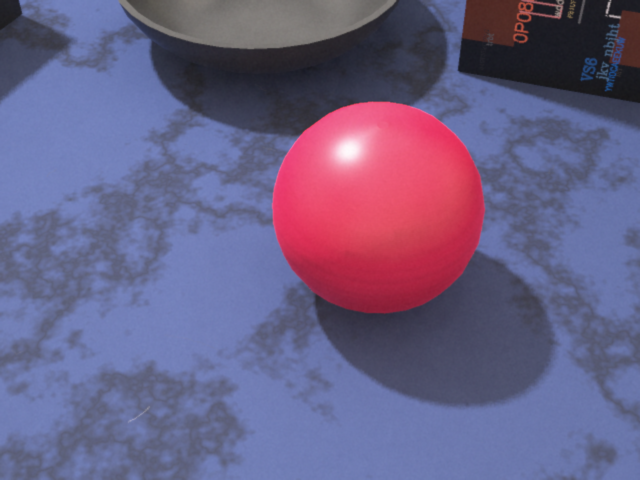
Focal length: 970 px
At what distance from the camera does point x=157, y=354 appear? A rough figure will do. Don't use digits.
thirty-one centimetres

Tell me which of point x=385, y=150 and point x=573, y=58 is more distant from the lens.
point x=573, y=58

What depth does the camera see the ball near x=378, y=207 at? A rough figure will do. Don't use digits.
twenty-seven centimetres

Estimate how far from the lens point x=200, y=26 is. A rough figure will do. Don't use digits.
forty-three centimetres

